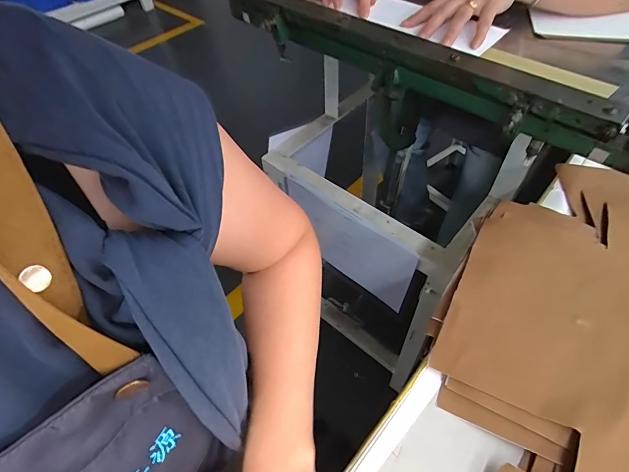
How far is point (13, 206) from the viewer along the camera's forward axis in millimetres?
145

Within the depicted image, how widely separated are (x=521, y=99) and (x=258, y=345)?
390mm

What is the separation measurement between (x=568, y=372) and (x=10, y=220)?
0.401 meters

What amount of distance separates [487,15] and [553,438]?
21.14 inches

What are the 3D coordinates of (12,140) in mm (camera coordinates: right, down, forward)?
(-115, -36, 148)

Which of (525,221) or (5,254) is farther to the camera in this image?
(525,221)

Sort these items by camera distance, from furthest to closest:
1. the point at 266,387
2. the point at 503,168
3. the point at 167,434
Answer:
the point at 503,168
the point at 266,387
the point at 167,434

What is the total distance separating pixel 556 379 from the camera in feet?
1.028

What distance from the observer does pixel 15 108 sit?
0.480 ft

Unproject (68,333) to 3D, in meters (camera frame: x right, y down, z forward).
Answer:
(-0.102, 0.041, 0.158)

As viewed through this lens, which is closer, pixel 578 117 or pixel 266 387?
pixel 266 387

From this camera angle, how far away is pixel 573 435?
29.2cm

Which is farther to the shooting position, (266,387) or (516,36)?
(516,36)

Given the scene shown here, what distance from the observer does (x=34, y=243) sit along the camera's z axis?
15.2 centimetres

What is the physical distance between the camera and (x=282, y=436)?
282 mm

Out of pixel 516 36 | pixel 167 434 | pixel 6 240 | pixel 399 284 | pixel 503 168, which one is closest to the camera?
pixel 6 240

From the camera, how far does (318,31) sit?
0.553 meters

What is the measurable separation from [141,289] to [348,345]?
0.932m

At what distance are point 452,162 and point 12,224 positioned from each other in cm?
154.8

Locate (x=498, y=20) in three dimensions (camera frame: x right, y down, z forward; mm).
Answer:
(272, -317, 541)

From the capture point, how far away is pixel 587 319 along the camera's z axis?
1.119 feet

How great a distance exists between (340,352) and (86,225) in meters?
0.972

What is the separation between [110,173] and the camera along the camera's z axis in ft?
0.501
